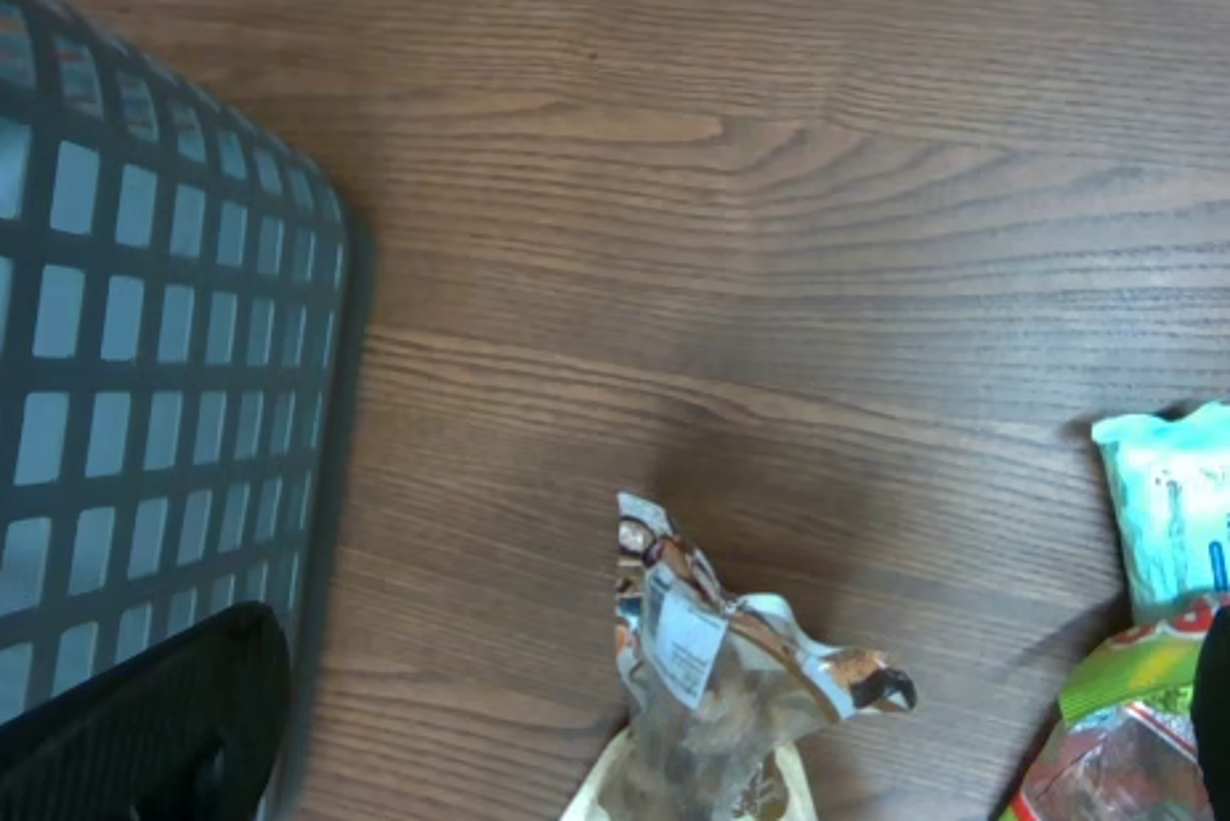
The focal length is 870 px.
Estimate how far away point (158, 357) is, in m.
0.28
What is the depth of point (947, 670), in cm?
37.1
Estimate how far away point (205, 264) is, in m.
0.29
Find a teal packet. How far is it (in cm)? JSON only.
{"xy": [1212, 471], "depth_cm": 32.4}
